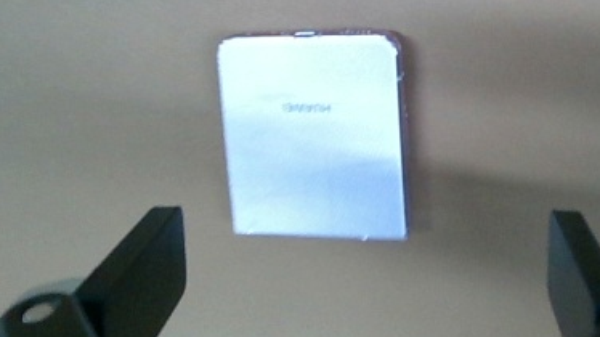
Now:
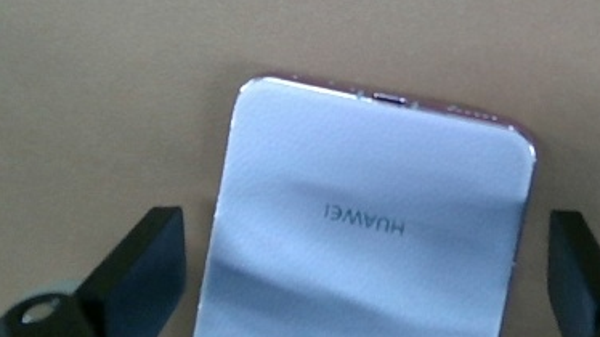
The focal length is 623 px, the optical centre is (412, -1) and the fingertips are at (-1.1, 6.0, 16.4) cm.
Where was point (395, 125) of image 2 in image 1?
[311, 49]
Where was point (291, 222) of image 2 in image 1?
[266, 118]
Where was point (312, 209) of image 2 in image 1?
[275, 108]
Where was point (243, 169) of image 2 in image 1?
[230, 94]
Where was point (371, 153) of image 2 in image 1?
[301, 68]
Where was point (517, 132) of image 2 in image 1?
[384, 36]
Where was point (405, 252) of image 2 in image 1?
[334, 122]
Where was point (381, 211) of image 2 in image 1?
[315, 101]
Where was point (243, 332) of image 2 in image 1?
[257, 186]
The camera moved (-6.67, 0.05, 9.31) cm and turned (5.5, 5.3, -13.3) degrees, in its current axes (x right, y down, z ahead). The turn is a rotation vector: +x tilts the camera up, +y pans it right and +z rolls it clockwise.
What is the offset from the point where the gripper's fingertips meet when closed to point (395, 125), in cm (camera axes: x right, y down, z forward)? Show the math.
Same point in image 1: (311, 49)
Lens distortion: small
With the camera's turn undone = (311, 49) rotated by (-5.5, -5.3, 13.3) degrees = (234, 79)
Disparity in x = 234 - 395 = -161 px
Pixels from centre = 234 - 412 = -178 px
Depth = (focal length × move right - pixels from centre × move ahead) / disparity = (623 × (-6.67) - (-178) × 9.31) / (-161) = (-4155.41 - (-1657.18)) / (-161) = -2498.23 / (-161) = 15.5 cm
Right of the camera = (x - centre x) × depth / focal length = (395 - 412) × 15.5 / 623 = -0.4 cm
Down from the camera = (y - centre y) × depth / focal length = (125 - (-1)) × 15.5 / 623 = 3.1 cm
Offset = (right, down, depth) - fingertips = (-0.4, 3.1, 15.5) - (-1.1, 6.0, 16.4) = (0.7, -2.9, -0.9) cm
Is that point where the fingertips would close? no
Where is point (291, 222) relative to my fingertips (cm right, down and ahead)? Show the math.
Same point in image 1: (266, 118)
Lens distortion: small
With the camera's turn undone = (266, 118) rotated by (-5.5, -5.3, 13.3) degrees = (168, 139)
Disparity in x = 168 - 291 = -123 px
Pixels from centre = 168 - 412 = -244 px
Depth = (focal length × move right - pixels from centre × move ahead) / disparity = (623 × (-6.67) - (-244) × 9.31) / (-123) = (-4155.41 - (-2271.64)) / (-123) = -1883.77 / (-123) = 15.3 cm
Right of the camera = (x - centre x) × depth / focal length = (291 - 412) × 15.3 / 623 = -3.0 cm
Down from the camera = (y - centre y) × depth / focal length = (222 - (-1)) × 15.3 / 623 = 5.5 cm
Offset = (right, down, depth) - fingertips = (-3.0, 5.5, 15.3) - (-1.1, 6.0, 16.4) = (-1.9, -0.5, -1.1) cm
Is that point where the fingertips would close? yes
